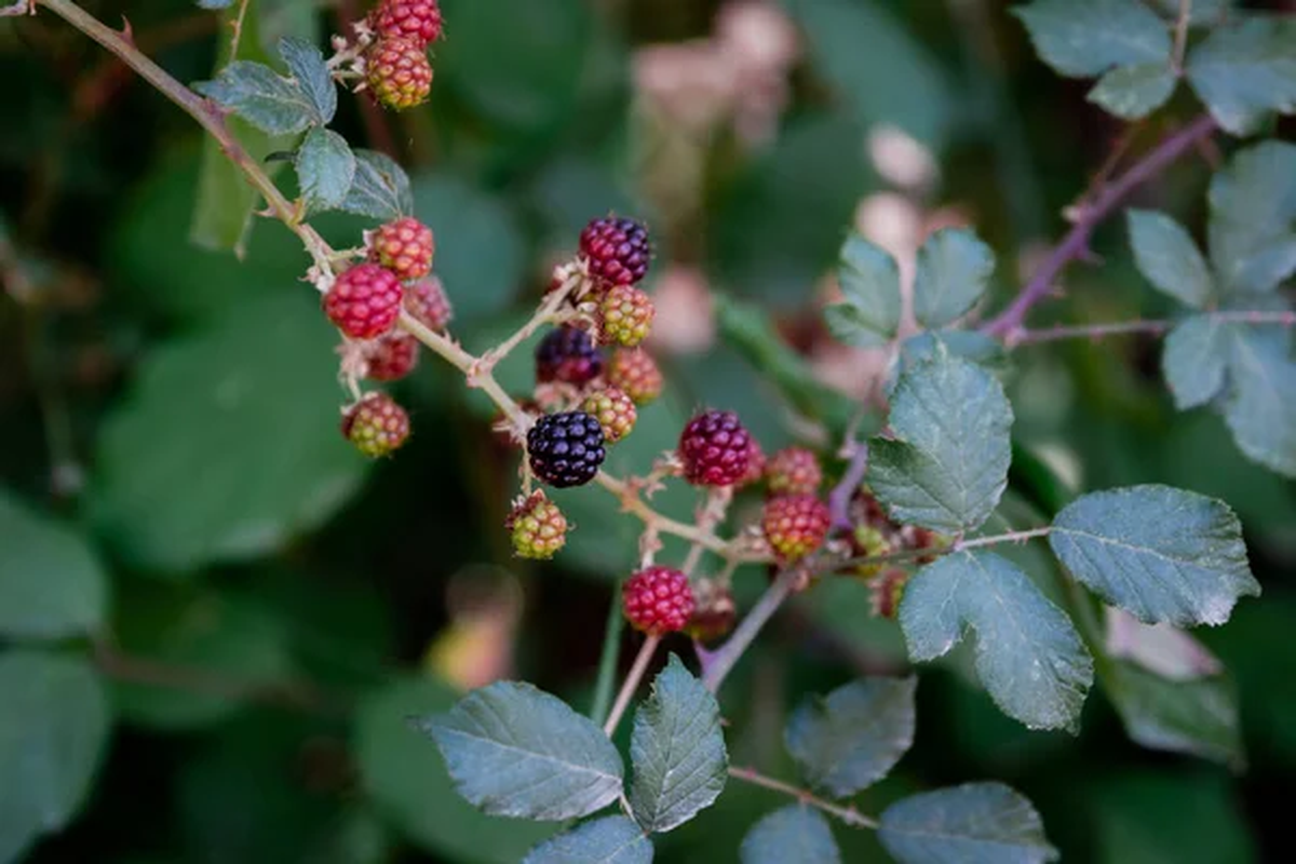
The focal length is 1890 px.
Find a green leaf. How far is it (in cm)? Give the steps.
Location: (227, 441)
Endpoints: (126, 554), (329, 327)
Span in the image = √((329 - 126)² + (554 - 327)²) = 305 px
Real span ≈ 7.7 cm
Depth = focal length × real span / span in the image = 1890 × 7.7 / 305 = 47.7 cm
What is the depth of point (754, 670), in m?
0.57
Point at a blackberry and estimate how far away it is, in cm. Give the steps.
Location: (567, 448)
Endpoints: (532, 469), (601, 426)
Span in the image = √((601 - 532)² + (469 - 426)²) = 81 px
Real span ≈ 1.4 cm
Depth = focal length × real span / span in the image = 1890 × 1.4 / 81 = 32.7 cm
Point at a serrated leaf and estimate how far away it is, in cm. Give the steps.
Location: (525, 754)
Endpoints: (422, 720), (621, 787)
Span in the image = √((621 - 422)² + (787 - 720)²) = 210 px
Real span ≈ 3.6 cm
Depth = focal length × real span / span in the image = 1890 × 3.6 / 210 = 32.4 cm
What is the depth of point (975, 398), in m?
0.34
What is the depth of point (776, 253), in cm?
64.2
